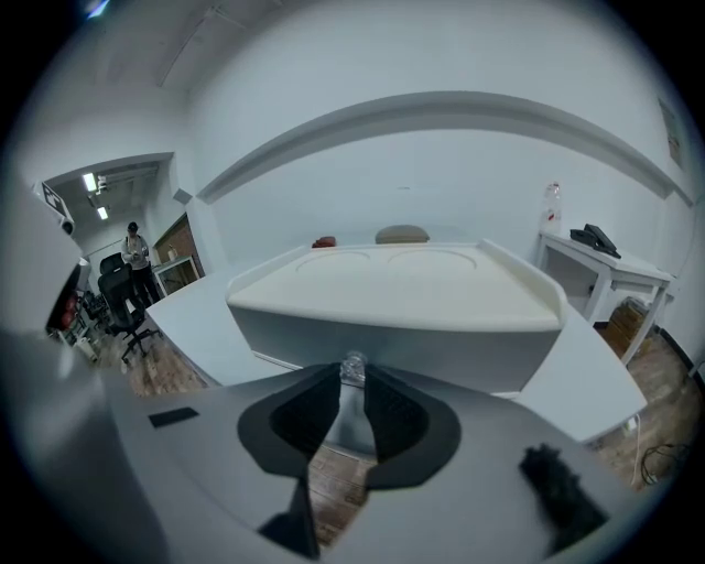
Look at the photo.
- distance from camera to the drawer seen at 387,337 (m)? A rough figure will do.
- Close to 0.10 m.
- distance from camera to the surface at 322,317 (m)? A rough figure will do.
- Close to 0.09 m.
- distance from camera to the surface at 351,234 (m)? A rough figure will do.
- Close to 1.09 m.
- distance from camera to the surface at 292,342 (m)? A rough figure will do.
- Close to 0.11 m.
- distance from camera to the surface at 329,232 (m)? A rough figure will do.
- Close to 1.14 m.
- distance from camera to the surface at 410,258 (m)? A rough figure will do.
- Close to 0.15 m.
